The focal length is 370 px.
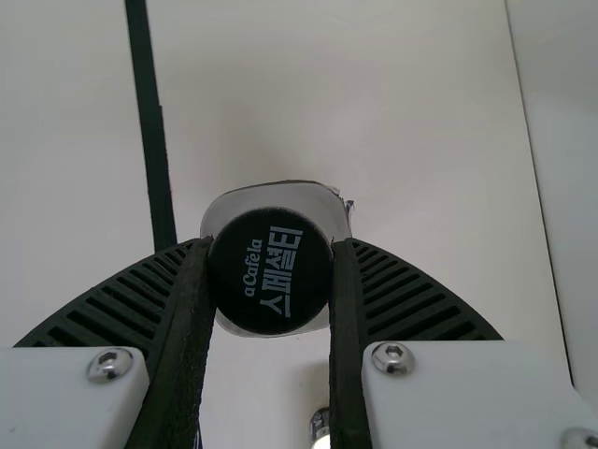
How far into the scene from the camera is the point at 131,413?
5.8 centimetres

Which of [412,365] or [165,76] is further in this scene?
[165,76]

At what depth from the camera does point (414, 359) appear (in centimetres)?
6.4

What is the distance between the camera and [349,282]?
0.095 m

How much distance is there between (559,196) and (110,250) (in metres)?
0.361

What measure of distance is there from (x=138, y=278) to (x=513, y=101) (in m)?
0.329

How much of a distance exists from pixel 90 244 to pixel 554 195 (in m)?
0.377

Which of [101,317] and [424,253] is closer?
[101,317]

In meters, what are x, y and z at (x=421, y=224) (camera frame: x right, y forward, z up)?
(0.100, 0.300, 0.000)

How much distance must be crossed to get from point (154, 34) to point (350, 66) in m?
0.168

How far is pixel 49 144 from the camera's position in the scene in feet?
0.987

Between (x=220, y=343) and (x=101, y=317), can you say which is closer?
(x=101, y=317)

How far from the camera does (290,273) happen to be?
0.351ft

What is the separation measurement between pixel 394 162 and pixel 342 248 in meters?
0.209

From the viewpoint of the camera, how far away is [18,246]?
0.971ft

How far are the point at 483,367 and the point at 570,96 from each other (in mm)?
285

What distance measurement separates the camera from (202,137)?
30.2 cm

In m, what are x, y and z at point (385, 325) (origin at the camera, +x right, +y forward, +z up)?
(0.019, 0.081, -0.022)

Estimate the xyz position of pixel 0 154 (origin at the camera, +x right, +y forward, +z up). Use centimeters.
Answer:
(-24.7, 30.0, 5.7)

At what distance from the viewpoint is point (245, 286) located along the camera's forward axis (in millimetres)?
108

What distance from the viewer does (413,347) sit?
66 millimetres
